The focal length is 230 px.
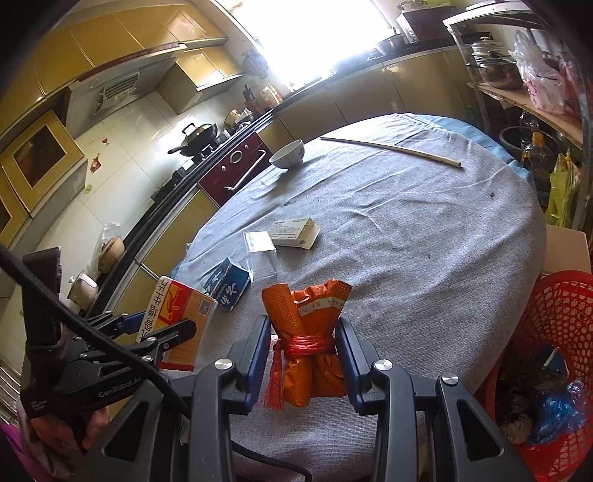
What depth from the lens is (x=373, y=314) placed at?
21.1 cm

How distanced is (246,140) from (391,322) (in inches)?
49.99

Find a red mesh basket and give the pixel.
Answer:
(567,308)

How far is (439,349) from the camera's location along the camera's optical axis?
5.93 inches

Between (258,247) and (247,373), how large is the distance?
0.258 m

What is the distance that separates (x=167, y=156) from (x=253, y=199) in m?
1.161

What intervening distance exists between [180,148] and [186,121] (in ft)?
2.158

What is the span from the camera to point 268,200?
57.2 cm

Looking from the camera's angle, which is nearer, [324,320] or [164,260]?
[324,320]

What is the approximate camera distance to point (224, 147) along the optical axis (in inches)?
39.91

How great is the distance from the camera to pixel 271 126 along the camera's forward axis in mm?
1371

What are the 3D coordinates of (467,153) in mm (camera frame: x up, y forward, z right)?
(167, 252, 258)

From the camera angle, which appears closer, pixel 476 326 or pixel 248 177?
pixel 476 326

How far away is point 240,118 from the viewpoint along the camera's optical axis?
1638 millimetres

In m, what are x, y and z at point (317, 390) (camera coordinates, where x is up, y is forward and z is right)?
(-0.070, 0.110, 0.009)

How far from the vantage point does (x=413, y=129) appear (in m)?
0.414

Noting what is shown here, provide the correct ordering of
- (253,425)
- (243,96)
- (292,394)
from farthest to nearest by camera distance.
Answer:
(243,96) → (253,425) → (292,394)

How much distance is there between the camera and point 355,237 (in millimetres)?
298
